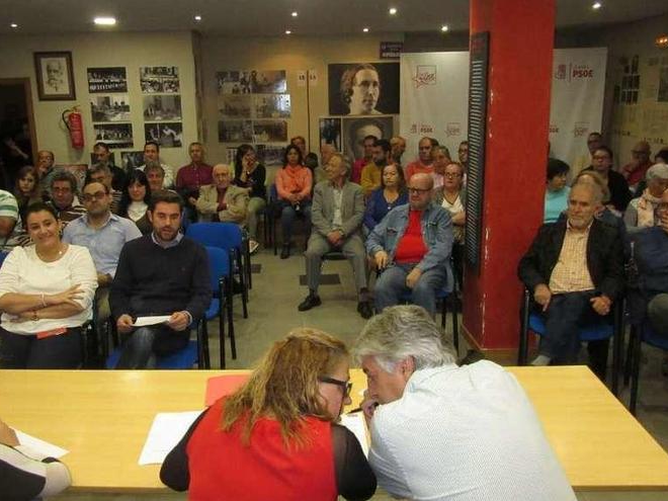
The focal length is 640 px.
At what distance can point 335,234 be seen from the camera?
5.35 m

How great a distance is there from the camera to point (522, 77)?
370 cm

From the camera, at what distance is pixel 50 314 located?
3.10 meters

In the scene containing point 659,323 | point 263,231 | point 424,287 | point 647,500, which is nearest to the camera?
point 647,500

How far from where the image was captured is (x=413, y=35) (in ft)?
31.8

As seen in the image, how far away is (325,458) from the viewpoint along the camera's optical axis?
1418 millimetres

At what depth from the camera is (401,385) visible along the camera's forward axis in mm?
1771

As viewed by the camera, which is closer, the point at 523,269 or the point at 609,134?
the point at 523,269

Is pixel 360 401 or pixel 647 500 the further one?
pixel 647 500

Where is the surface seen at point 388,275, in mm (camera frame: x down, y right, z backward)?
(168, 357, -4251)

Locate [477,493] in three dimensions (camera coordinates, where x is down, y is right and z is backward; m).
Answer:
(0.52, 0.31, -1.39)

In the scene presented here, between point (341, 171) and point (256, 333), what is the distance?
1751 mm

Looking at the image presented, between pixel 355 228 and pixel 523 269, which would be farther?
pixel 355 228

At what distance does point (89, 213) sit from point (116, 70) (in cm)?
518

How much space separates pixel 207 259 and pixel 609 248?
2.19 m

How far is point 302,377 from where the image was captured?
151cm

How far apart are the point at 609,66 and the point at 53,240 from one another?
8891mm

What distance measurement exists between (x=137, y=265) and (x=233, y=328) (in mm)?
1173

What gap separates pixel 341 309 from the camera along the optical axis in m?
5.23

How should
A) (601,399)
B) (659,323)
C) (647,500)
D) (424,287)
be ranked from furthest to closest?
1. (424,287)
2. (659,323)
3. (647,500)
4. (601,399)

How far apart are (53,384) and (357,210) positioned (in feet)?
11.9

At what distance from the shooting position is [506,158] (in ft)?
12.5

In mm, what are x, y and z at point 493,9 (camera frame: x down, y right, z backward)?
(-1358, 897, -3636)
